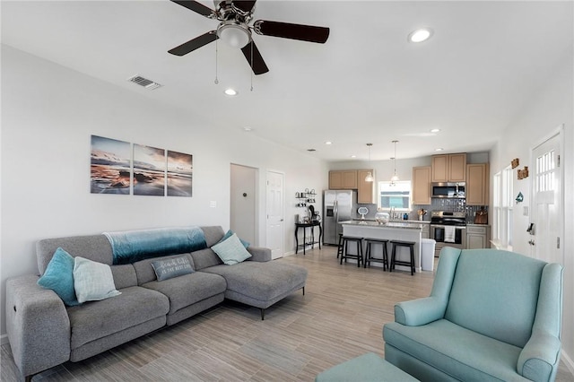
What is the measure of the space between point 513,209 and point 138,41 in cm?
552

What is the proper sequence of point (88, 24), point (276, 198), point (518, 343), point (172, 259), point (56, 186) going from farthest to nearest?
point (276, 198) > point (172, 259) > point (56, 186) > point (88, 24) > point (518, 343)

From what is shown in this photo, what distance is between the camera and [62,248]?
258 cm

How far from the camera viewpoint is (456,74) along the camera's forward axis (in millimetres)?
2793

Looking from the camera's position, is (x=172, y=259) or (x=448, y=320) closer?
(x=448, y=320)

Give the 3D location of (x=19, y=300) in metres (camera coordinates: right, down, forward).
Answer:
(-1.99, 0.82, 2.00)

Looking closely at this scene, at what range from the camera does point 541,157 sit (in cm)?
302

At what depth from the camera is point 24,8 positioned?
1969 mm

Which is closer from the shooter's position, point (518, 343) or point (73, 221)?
point (518, 343)

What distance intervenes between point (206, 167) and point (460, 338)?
3938mm

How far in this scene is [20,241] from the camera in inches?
99.7

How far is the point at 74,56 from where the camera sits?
2635 millimetres

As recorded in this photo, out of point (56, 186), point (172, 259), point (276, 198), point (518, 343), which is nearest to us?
point (518, 343)

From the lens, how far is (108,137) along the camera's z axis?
321cm

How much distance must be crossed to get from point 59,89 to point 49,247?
5.37 ft

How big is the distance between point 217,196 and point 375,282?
3.09 m

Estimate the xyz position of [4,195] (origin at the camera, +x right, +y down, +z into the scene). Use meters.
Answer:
(-2.58, 0.04, 2.45)

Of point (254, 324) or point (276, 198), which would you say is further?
point (276, 198)

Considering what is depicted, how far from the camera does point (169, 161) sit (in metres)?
3.88

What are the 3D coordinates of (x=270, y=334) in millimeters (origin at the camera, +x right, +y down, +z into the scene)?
(-173, 1493, 2803)

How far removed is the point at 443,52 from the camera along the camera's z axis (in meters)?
2.38

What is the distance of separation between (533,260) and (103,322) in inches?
131

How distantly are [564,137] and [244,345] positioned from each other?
347 centimetres
